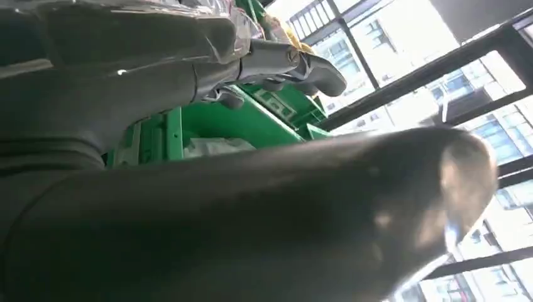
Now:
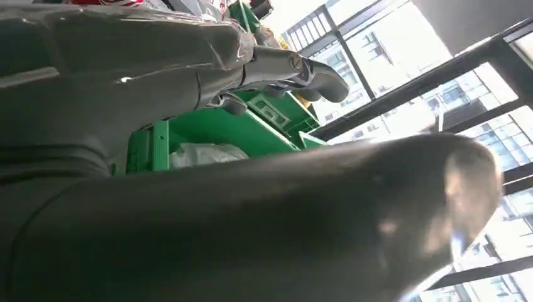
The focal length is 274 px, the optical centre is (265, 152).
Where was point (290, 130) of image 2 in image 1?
[296, 122]
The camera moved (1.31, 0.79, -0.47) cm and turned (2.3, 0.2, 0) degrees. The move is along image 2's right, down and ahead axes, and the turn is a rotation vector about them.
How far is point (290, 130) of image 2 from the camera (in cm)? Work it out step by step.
Same point in image 1: (296, 122)
Lens distortion: small
Without the rotation = (296, 122) rotated by (-2.3, -0.2, 0) degrees = (295, 133)
Parallax in x = 295 - 290 = 5 px, too small to triangulate
Depth by eye ~ 88.1 cm
